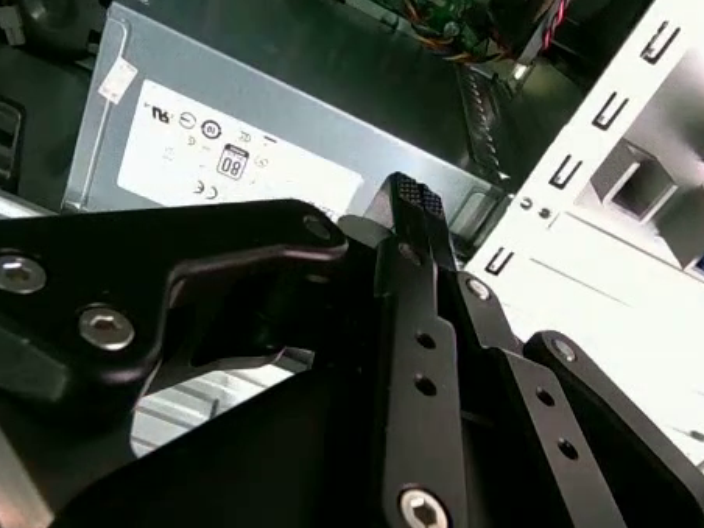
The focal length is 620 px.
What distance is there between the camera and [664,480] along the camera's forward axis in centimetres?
9.4

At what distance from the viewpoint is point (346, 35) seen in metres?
0.270

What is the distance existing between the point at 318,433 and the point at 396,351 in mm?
16

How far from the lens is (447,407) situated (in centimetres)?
8.1

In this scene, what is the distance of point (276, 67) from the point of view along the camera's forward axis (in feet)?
0.671

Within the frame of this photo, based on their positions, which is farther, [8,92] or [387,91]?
[8,92]

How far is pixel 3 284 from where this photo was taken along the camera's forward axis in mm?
71

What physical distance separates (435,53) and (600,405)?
24.7 cm

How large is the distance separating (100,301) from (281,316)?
39mm

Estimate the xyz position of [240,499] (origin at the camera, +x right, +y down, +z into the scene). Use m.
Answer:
(-0.012, 0.025, 0.067)

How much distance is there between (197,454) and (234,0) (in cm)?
21.0

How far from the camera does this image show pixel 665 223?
0.379 m

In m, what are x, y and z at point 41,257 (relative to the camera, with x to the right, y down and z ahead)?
(-0.039, -0.001, 0.077)

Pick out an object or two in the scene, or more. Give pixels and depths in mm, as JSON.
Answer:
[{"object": "power supply", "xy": [267, 119], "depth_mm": 203}]

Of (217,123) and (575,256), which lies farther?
(575,256)

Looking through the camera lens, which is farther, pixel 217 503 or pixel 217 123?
pixel 217 123

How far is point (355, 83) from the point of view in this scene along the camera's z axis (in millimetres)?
227

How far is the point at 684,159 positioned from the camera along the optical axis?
35.5 cm
